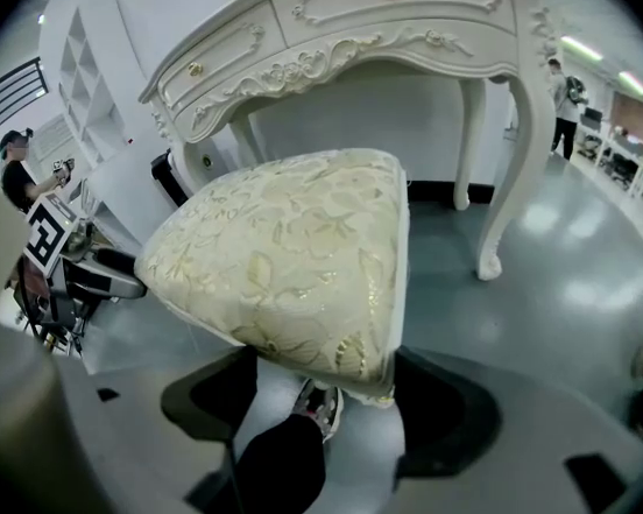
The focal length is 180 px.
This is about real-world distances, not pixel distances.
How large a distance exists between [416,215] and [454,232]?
0.182m

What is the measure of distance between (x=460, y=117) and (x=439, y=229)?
17.82 inches

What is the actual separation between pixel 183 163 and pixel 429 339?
0.903m

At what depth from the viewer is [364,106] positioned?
0.548 meters

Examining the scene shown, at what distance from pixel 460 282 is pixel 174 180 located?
1.141m

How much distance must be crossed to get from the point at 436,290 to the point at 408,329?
15.7 cm

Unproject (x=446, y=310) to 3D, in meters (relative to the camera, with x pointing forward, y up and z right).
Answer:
(0.436, -0.156, 0.365)

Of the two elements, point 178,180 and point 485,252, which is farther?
point 178,180

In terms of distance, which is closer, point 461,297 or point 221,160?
point 461,297

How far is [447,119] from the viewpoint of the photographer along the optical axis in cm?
47.8

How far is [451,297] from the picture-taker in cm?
45.5

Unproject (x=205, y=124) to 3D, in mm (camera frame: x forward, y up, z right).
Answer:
(328, 329, -287)

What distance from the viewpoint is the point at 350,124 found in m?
0.615

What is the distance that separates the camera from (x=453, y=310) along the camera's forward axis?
1.409 ft

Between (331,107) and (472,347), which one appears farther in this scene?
(331,107)

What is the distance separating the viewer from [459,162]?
52.6 centimetres

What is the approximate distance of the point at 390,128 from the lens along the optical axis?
584mm

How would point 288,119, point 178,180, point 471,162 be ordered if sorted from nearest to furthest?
1. point 471,162
2. point 178,180
3. point 288,119

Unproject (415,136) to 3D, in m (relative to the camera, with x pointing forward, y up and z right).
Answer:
(0.578, 0.485, 0.376)

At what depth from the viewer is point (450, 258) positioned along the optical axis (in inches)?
21.17

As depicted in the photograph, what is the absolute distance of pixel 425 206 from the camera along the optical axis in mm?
730

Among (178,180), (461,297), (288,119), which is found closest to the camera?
(461,297)

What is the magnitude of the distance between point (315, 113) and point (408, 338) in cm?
88.0
